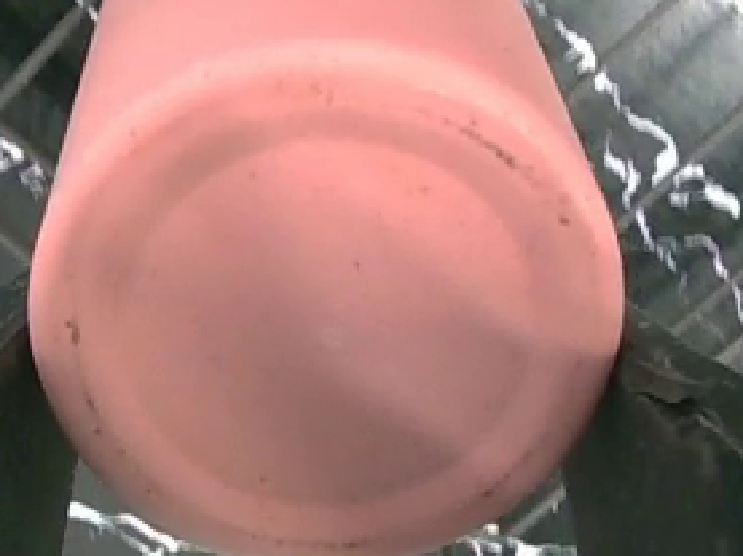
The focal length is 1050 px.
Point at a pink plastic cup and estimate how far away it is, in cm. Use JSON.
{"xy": [328, 286], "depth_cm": 10.2}
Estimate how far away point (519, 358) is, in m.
0.106
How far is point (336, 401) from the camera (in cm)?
10.6
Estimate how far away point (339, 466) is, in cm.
10.9
